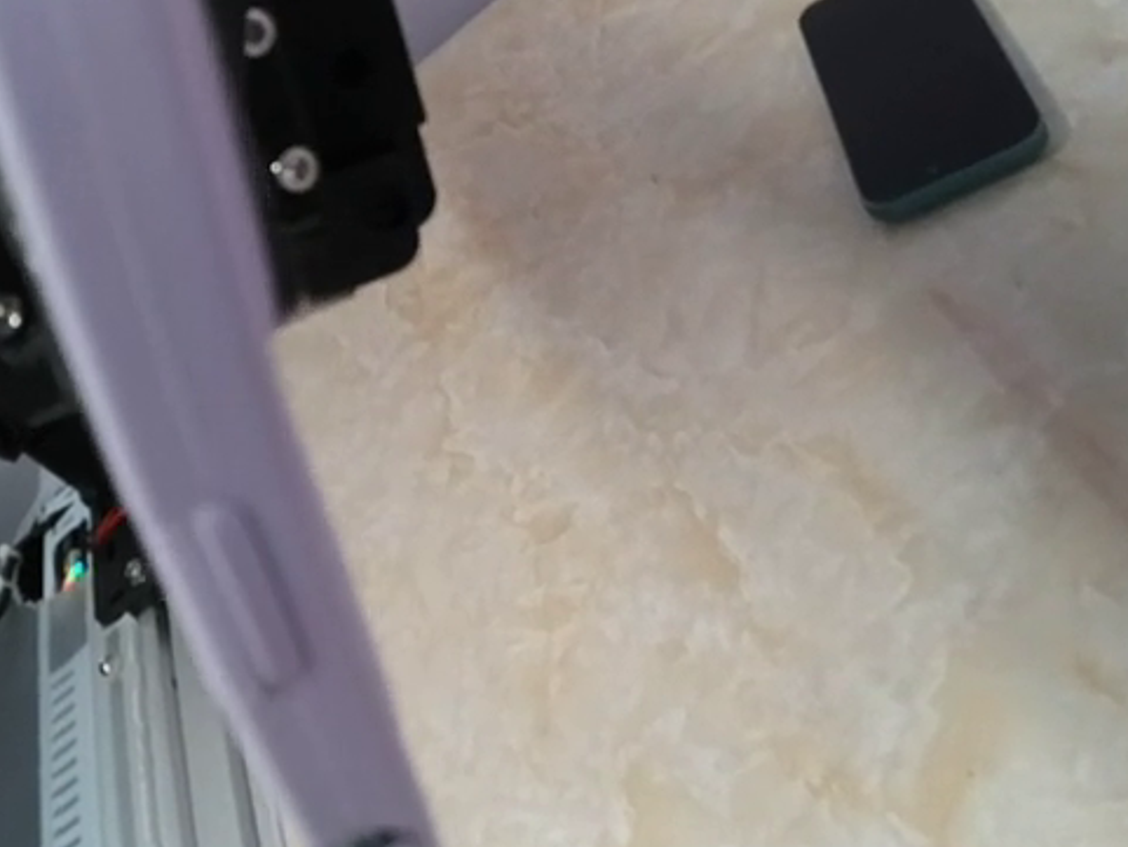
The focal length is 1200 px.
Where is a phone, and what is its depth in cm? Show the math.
Position in the image: (929, 97)
Opposite edges: (835, 125), (1000, 45)
Span in pixels = sqrt((1000 - 835)^2 + (125 - 45)^2) = 183 px
Physical span ≈ 7.0 cm
Distance from the camera = focal length * physical span / span in pixels = 1200 * 7.0 / 183 = 45.9 cm
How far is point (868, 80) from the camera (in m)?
0.452
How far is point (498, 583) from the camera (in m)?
0.426
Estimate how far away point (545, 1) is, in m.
0.687
